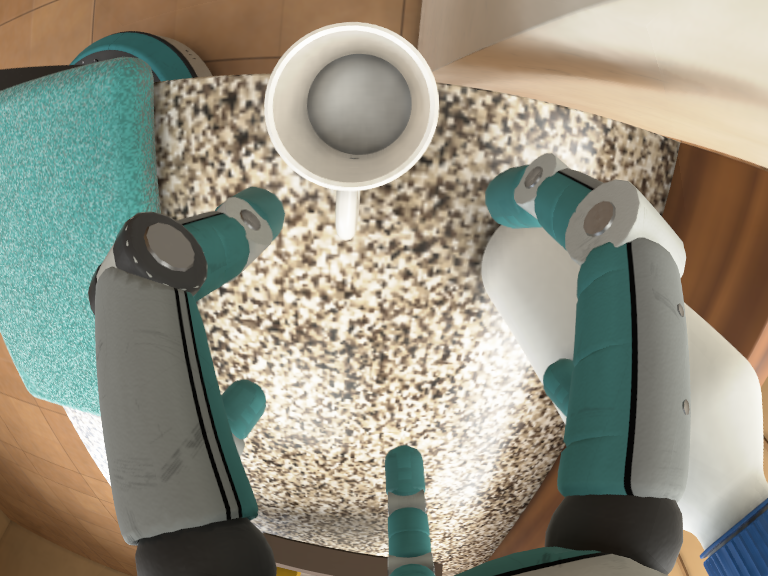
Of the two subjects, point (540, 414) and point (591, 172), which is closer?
point (591, 172)

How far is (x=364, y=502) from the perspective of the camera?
17.57 inches

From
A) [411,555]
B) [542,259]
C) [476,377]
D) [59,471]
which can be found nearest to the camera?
[411,555]

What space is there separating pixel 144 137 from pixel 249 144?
0.248 feet

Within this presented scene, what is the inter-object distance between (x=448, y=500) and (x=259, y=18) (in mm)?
1236

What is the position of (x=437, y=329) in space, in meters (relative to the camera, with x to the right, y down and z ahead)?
(0.045, 0.035, 0.319)

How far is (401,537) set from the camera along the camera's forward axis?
5.30 inches

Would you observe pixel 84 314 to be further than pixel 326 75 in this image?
Yes

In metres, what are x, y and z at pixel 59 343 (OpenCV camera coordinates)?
(-0.306, 0.052, 0.273)

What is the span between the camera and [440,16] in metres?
0.577

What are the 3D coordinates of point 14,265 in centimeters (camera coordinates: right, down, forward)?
(-33.0, -2.0, 23.4)

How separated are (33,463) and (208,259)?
3813 mm

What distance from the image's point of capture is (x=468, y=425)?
0.377 m

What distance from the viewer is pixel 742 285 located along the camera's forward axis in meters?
0.180

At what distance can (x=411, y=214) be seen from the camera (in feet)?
0.895

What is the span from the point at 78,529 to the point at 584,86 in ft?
16.542

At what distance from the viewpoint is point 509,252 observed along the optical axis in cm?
24.1

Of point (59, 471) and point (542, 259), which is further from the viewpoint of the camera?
point (59, 471)

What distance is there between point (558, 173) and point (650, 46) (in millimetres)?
186

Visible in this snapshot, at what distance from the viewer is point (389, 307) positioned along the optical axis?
1.013 ft

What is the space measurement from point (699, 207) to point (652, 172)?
50 millimetres

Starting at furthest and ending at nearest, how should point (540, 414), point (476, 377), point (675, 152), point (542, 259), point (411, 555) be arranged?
1. point (540, 414)
2. point (476, 377)
3. point (675, 152)
4. point (542, 259)
5. point (411, 555)

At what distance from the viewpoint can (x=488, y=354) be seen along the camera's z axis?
1.093ft
